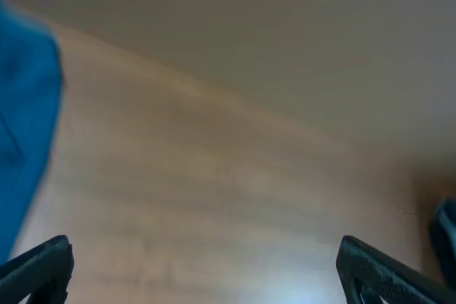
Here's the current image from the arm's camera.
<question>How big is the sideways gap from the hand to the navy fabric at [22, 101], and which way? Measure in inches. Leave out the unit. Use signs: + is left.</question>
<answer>+8.8</answer>
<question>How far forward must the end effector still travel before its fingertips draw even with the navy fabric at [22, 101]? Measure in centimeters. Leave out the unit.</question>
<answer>24.8</answer>
